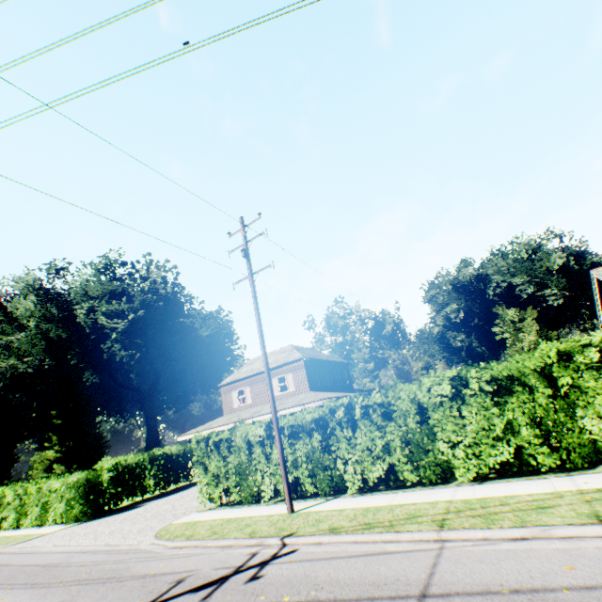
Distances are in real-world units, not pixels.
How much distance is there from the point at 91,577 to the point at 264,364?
25.0 ft

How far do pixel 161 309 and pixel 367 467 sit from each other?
4993 centimetres

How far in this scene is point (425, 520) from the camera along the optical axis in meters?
6.86

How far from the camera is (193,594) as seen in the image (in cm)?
612

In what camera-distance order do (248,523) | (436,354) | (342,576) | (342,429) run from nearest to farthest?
(342,576) < (248,523) < (342,429) < (436,354)

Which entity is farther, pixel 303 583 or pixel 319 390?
pixel 319 390

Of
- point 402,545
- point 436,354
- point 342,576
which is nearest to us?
point 342,576

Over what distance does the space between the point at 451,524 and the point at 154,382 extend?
53.4m

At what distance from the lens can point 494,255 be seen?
66.0 metres

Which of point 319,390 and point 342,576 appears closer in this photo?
point 342,576

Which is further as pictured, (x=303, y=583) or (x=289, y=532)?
(x=289, y=532)

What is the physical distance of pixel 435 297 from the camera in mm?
59594

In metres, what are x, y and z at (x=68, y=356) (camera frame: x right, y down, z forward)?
(-36.38, 8.60, 47.03)

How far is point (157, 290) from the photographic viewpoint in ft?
169

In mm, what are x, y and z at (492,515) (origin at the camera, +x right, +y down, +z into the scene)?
(4022, 4516, 6324)

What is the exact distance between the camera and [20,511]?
20750mm

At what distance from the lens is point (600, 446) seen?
7719 mm

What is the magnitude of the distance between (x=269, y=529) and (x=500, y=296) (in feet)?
191

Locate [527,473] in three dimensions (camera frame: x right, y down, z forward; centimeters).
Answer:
(659, 503, 877)

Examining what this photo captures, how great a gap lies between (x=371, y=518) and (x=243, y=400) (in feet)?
87.0

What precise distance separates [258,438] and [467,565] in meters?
8.97

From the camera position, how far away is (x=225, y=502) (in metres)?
14.4

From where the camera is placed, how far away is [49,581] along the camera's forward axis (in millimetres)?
8875
